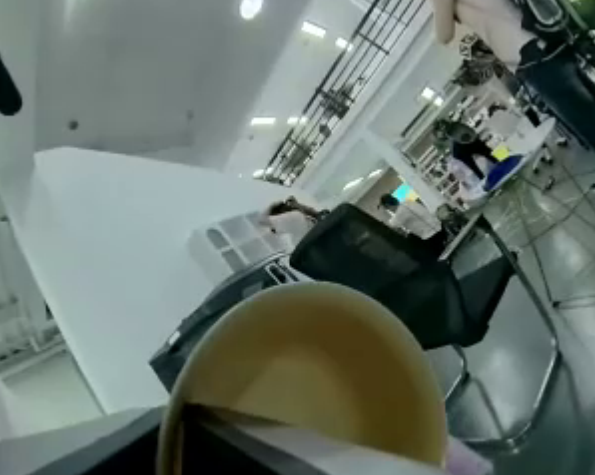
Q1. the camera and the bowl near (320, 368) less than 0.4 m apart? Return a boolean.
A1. true

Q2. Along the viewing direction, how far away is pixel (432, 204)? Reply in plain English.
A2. It's about 5.02 m away.

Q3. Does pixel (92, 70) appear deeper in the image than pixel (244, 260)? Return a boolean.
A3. true

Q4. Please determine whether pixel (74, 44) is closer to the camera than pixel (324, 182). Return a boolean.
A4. true

